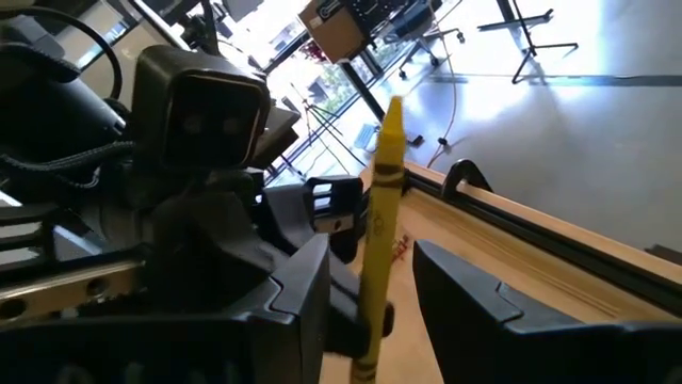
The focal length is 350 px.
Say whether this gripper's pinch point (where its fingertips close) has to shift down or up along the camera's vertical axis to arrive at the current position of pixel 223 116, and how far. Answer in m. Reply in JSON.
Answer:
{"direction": "up", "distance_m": 0.052}

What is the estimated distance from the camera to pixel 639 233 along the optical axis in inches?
45.84

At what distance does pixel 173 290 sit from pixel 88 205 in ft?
0.334

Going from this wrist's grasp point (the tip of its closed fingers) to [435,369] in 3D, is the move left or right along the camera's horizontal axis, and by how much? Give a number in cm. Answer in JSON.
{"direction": "right", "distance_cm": 8.7}

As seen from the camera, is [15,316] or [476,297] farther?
[15,316]

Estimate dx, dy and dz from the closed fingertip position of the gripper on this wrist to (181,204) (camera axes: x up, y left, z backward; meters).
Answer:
(0.014, 0.069, -0.013)

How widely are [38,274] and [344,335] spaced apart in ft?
0.319

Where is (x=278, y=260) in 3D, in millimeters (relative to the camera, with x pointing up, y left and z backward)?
(-24, 24, -122)

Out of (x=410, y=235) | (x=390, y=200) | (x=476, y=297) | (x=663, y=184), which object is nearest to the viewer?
(x=476, y=297)

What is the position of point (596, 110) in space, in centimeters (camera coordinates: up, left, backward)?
(39.4, -119.8, -165.4)

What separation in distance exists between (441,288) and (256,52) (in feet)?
11.508

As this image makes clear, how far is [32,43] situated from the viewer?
0.515ft

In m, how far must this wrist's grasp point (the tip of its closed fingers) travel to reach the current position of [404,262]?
0.426

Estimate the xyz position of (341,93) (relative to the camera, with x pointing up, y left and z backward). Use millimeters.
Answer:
(993, 57, -3489)

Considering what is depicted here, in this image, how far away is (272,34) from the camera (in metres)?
3.183

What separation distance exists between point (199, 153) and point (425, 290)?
4.52 inches

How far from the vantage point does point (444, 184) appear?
0.529 metres

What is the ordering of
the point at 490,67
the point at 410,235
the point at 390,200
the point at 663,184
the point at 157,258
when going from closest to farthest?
the point at 390,200 < the point at 157,258 < the point at 410,235 < the point at 663,184 < the point at 490,67

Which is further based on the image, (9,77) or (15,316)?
(9,77)

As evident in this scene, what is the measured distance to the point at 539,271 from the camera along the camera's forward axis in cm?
38.5

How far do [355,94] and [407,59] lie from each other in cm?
66.2

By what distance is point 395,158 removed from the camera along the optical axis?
0.090 metres

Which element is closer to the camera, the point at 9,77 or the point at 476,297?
the point at 476,297

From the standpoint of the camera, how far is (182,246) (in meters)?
0.121

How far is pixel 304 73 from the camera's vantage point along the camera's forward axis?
3.353 meters

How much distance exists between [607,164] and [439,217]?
4.214 ft

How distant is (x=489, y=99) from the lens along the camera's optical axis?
7.533 ft
